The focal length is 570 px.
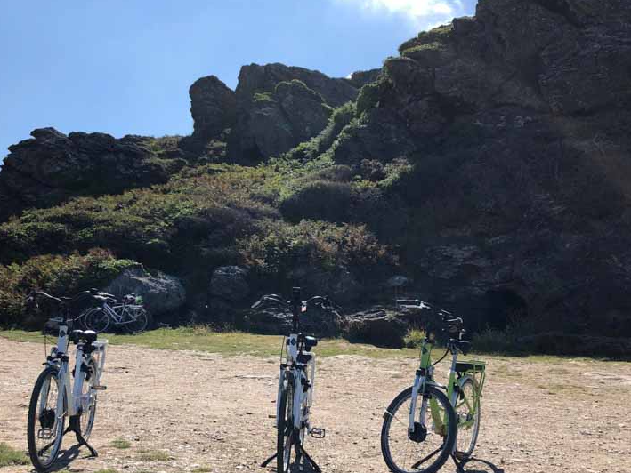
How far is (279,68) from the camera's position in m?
47.4

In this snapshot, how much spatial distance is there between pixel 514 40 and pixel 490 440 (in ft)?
78.3

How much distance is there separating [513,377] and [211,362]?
6.46 metres

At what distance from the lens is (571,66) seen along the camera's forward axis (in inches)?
955

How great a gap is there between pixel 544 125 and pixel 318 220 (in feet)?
32.5

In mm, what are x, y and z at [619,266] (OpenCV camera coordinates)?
(8743, 866, 17321)

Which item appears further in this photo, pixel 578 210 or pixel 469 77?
pixel 469 77

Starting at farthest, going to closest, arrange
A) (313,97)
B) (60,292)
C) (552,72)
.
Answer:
(313,97), (552,72), (60,292)

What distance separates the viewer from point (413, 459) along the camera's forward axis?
6058 millimetres

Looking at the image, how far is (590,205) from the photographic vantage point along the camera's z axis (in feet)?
65.1

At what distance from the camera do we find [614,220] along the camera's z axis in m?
18.9

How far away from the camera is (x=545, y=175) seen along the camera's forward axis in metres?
21.8

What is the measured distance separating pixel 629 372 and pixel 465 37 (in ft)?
68.1

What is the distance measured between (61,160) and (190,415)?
28.1m

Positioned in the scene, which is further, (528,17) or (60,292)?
(528,17)

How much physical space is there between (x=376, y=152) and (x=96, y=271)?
14.8m

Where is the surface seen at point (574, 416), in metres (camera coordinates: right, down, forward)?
(3.86, 2.70, 8.90)

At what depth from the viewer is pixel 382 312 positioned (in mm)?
16918

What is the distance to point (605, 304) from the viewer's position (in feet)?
54.1

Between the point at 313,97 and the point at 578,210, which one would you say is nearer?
the point at 578,210

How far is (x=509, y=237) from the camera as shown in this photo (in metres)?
20.0

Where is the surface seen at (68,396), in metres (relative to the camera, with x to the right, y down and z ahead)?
(-2.48, 1.61, 5.56)

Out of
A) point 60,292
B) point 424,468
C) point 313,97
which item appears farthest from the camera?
point 313,97
